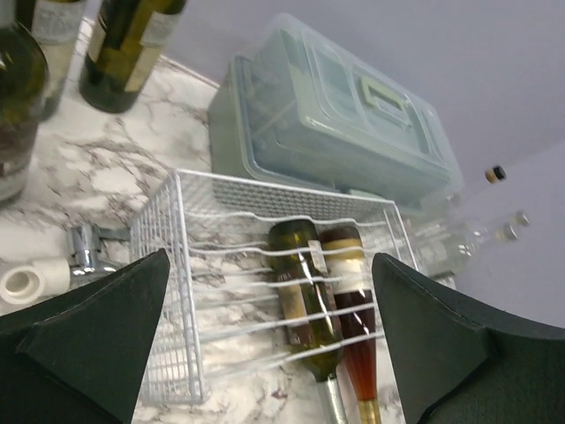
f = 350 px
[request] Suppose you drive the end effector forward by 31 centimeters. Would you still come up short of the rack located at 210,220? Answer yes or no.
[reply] No
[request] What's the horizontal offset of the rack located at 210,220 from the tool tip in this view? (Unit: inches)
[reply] Left by 4.0 inches
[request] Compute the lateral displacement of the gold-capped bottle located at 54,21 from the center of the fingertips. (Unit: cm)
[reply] Left by 19.3 centimeters
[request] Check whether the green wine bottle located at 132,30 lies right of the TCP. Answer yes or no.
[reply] No
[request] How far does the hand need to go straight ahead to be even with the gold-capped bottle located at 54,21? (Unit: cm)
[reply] 23.7 centimeters
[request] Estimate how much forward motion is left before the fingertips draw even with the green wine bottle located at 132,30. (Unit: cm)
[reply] 30.8 centimeters
